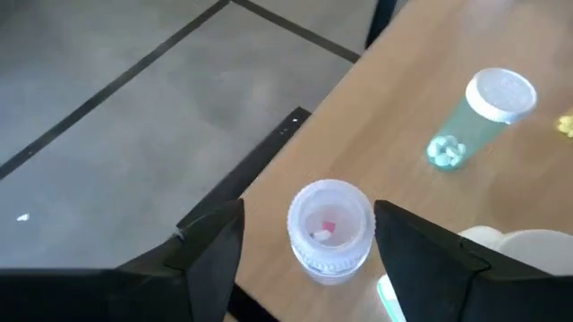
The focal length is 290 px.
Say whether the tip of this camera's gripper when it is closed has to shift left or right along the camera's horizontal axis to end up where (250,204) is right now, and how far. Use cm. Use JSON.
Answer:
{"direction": "left", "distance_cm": 3.2}

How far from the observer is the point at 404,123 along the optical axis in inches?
7.53

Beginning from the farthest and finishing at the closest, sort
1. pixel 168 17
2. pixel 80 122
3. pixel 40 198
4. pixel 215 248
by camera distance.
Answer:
pixel 168 17
pixel 80 122
pixel 40 198
pixel 215 248

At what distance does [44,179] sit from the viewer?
1.290 meters

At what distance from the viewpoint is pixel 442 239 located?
0.241 ft

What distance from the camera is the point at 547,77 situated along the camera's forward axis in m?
0.207

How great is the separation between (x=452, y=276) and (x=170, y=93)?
5.274 feet

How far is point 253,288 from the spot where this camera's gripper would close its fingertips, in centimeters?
6.7

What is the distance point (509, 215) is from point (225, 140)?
127.6 centimetres

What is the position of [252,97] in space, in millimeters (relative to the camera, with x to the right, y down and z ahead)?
(-181, -336, 1466)

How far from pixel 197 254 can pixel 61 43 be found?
2.180 metres

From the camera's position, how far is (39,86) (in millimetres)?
1529

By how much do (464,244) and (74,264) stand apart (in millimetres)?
1430

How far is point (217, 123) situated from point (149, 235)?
1.906ft

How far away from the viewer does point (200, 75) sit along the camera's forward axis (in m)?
1.534

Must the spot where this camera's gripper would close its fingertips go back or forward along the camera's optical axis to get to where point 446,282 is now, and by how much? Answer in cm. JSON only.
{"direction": "back", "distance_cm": 4.3}

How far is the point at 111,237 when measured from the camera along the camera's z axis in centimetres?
117.3

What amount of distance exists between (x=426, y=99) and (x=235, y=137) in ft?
4.002

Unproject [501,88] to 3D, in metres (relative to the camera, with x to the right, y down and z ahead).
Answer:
(0.095, -0.034, 0.127)

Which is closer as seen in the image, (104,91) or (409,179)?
(409,179)

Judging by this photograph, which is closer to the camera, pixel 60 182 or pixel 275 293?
pixel 275 293

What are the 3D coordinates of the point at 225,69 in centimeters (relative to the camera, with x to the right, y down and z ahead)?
(-34.0, -50.5, 155.1)

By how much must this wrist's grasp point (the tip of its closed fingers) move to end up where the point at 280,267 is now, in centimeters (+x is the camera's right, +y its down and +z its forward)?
(-1.4, 3.6, 4.4)

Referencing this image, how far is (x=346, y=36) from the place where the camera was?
1.650 metres

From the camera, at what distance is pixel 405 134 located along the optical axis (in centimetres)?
18.7

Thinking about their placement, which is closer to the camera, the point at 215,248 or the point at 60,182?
the point at 215,248

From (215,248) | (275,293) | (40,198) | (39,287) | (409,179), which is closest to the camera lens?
(39,287)
